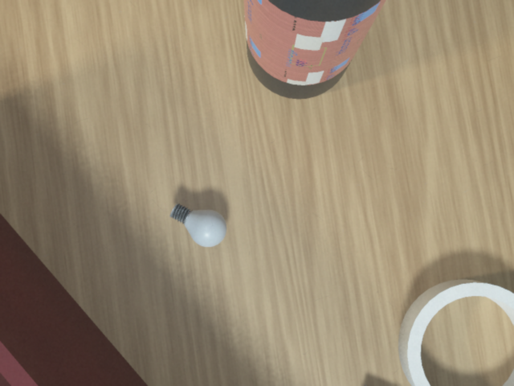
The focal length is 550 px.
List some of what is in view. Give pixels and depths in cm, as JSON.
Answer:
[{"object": "bulb", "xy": [201, 224], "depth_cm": 36.6}]

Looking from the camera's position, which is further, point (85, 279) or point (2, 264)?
point (85, 279)

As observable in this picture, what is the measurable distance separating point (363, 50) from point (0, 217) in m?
0.285

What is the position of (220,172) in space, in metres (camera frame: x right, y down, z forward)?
(-0.026, -0.015, 0.393)

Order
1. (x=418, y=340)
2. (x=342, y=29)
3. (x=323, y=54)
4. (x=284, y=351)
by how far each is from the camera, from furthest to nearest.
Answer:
(x=284, y=351) > (x=418, y=340) > (x=323, y=54) > (x=342, y=29)

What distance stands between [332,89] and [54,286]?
23.9 centimetres

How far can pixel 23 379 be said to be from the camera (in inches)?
10.50

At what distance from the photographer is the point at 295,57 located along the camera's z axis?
30.2 cm

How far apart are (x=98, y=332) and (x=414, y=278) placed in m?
0.225

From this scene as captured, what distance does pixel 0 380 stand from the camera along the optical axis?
38.1 cm

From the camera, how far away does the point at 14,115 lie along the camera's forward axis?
0.396 m

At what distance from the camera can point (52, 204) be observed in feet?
1.286

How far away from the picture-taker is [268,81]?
37.7cm

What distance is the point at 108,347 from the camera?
0.374 m

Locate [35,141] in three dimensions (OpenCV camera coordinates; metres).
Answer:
(-0.159, -0.037, 0.395)

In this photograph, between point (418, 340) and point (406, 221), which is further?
point (406, 221)

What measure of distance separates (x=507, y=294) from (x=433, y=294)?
48mm

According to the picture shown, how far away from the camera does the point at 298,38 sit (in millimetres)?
272
